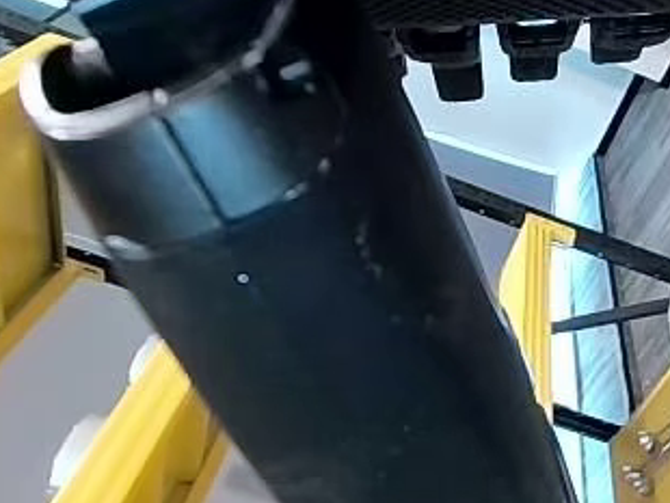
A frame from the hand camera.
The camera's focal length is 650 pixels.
depth at pixel x=435, y=454	3 in
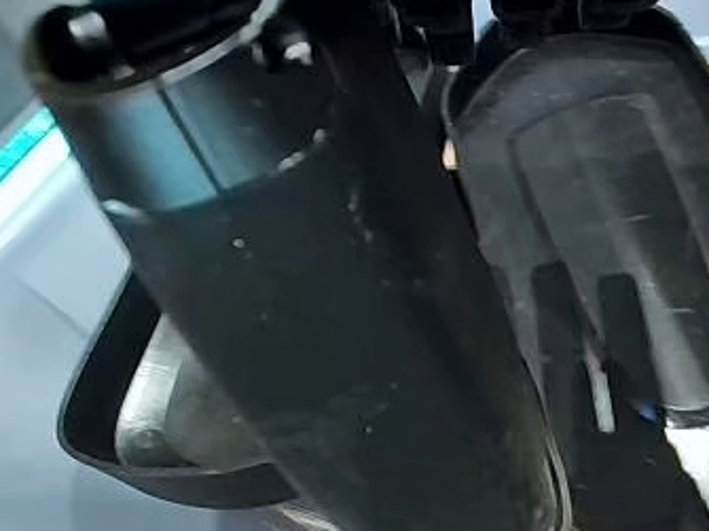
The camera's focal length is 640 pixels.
depth at pixel x=695, y=341	7 in
